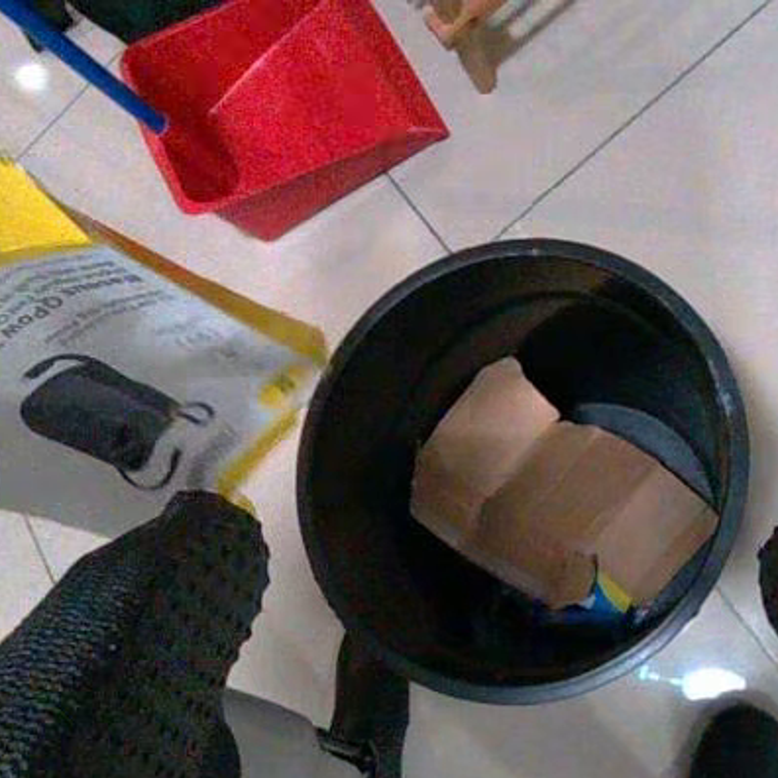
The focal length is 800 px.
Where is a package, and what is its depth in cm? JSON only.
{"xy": [551, 501], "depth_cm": 59.3}
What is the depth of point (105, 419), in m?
0.24
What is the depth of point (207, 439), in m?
0.27
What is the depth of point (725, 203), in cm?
63.7
